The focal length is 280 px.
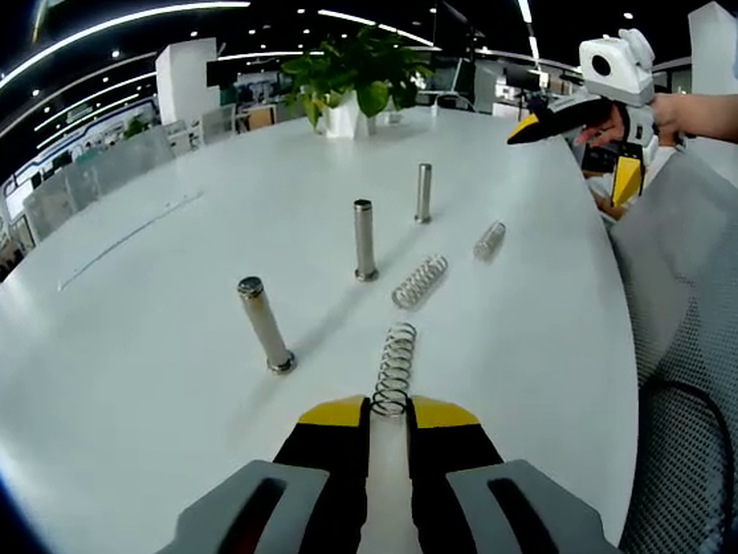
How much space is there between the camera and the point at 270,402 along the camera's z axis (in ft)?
0.43

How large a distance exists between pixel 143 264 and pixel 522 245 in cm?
39.9

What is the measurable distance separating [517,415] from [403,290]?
0.343ft

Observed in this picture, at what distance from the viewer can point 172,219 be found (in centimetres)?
32.5

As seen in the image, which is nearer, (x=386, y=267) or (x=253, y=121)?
(x=386, y=267)

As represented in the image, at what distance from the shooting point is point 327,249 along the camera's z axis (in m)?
0.24

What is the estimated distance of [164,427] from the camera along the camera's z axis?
4.31 inches

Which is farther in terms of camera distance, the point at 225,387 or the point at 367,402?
the point at 225,387

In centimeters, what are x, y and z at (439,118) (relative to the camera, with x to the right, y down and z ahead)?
(29.1, -67.1, 102.4)

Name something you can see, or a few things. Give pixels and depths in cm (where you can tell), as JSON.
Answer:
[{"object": "spring", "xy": [396, 359], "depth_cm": 15.0}, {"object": "grey mesh chair", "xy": [709, 363]}]

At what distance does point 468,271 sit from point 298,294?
0.426ft

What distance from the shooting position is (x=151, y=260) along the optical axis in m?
0.24

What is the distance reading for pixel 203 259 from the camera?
0.778ft

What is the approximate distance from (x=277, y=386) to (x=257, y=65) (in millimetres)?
6556

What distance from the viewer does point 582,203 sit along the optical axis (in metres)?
0.34

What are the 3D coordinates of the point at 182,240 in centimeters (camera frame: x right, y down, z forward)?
(-21.6, -4.2, 27.0)

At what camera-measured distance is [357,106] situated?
1.904ft

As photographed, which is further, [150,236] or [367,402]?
[150,236]
